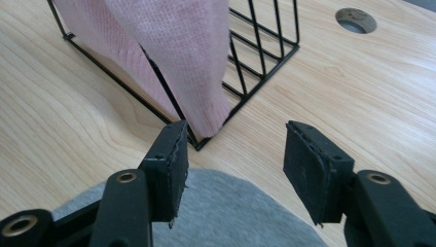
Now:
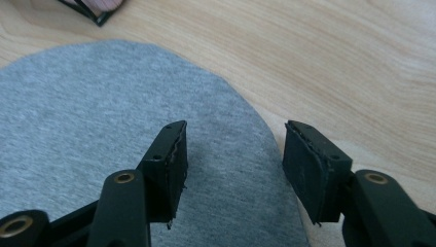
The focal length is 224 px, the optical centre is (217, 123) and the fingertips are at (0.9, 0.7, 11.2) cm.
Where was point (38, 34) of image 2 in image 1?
[140, 147]
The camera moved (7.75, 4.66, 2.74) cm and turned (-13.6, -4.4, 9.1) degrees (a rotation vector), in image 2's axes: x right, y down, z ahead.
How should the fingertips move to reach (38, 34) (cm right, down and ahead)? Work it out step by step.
Match in image 1: (140, 147)
Lens distortion: small
With the camera's turn undone = (140, 147) rotated by (13.6, 4.4, -9.1) degrees = (159, 104)
Disparity in x = 159 - 38 = 121 px
Pixels from centre = 159 - 217 = -58 px
Depth = (focal length * move right - pixels from centre * move ahead) / disparity = (224 * 7.75 - (-58) * 2.74) / 121 = (1736 - (-158.92)) / 121 = 1894.92 / 121 = 15.7 cm
Right of the camera ≈ -12.7 cm
Down from the camera ≈ -6.3 cm
Offset = (right, down, depth) - fingertips = (-12.7, -6.3, 15.7) - (0.9, 0.7, 11.2) = (-13.6, -7.0, 4.5) cm
Between the fingers? no
